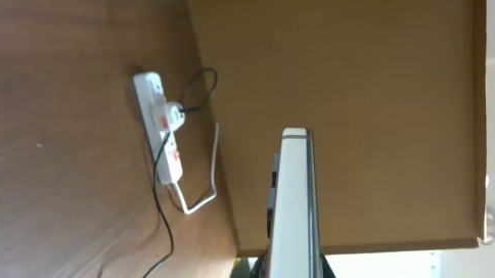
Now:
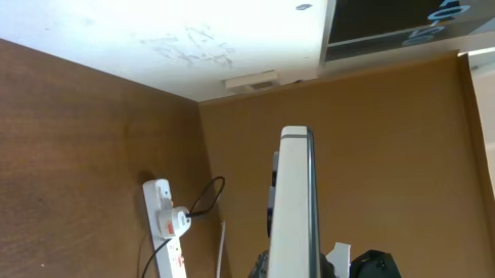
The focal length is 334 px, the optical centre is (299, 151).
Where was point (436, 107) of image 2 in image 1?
[441, 11]
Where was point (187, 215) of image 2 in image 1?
[181, 110]
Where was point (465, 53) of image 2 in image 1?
out of view
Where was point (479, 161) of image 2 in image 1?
[477, 72]
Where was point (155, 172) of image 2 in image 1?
[146, 65]
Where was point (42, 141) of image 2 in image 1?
[18, 17]
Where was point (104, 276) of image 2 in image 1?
[103, 162]
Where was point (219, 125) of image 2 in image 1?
[210, 20]
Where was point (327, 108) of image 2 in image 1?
[326, 7]
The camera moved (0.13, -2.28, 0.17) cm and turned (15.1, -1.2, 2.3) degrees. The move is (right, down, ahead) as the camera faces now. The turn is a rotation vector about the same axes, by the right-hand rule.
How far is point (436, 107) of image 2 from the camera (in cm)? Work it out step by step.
Same point in image 1: (441, 11)
Lens distortion: small
Corrected for the turn = (441, 11) rotated by (-15.1, 1.2, -2.3) degrees = (435, 100)
Disparity in y = 100 - 107 = -7 px, too small to triangulate
Depth ~ 94.8 cm
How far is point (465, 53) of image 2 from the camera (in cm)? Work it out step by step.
Same point in image 1: out of view, so can't triangulate
Depth ~ 93.6 cm
